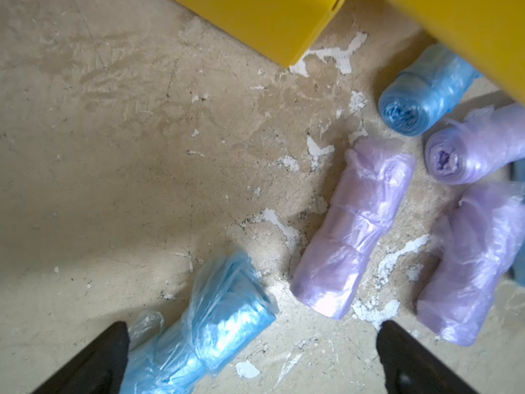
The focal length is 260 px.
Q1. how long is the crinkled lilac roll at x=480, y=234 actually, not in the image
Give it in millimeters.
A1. I'd put the crinkled lilac roll at x=480, y=234 at 105mm.

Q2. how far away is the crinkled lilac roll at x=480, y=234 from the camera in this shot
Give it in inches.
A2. 6.6in from the camera.

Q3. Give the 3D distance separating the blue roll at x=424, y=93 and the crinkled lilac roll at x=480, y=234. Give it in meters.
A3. I'd say 0.096m.

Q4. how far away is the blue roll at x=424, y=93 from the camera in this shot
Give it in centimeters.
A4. Looks like 15.1cm.

